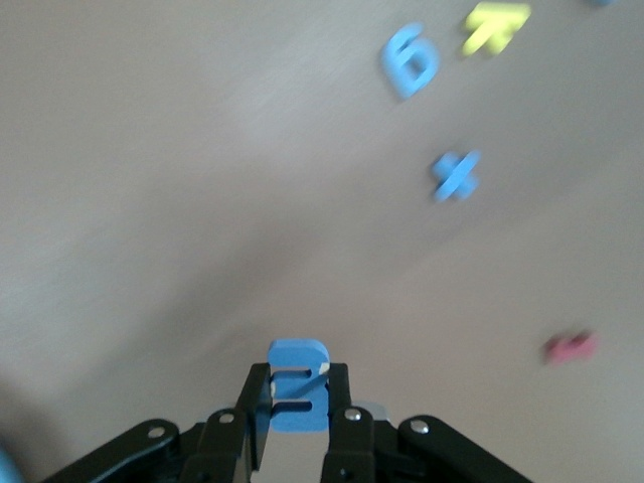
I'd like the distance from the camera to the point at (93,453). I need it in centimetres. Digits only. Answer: 10.0
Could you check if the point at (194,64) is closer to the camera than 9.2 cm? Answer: No.
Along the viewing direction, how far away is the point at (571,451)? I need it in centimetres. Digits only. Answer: 30.7
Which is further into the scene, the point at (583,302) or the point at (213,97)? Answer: point at (583,302)
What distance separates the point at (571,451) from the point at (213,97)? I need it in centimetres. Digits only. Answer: 36.9
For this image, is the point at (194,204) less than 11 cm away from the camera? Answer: No.
